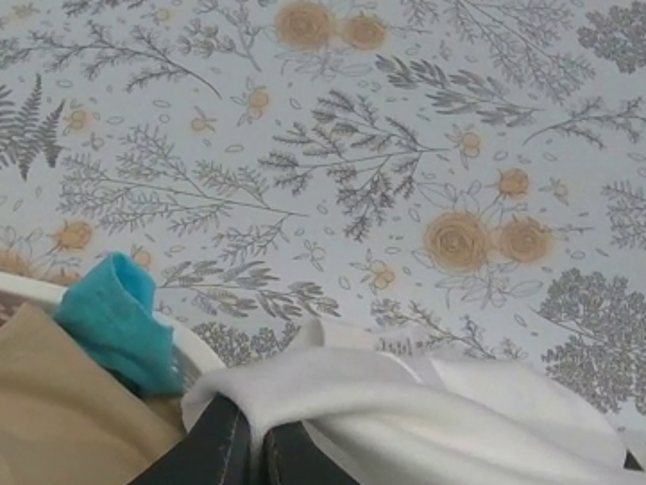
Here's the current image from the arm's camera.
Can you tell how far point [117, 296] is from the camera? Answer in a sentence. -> In camera coordinates, point [117, 296] has a depth of 295mm.
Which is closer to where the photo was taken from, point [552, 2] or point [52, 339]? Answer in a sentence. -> Between point [52, 339] and point [552, 2], the nearer to the camera turns out to be point [52, 339].
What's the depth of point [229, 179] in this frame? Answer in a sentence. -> The depth of point [229, 179] is 443mm.
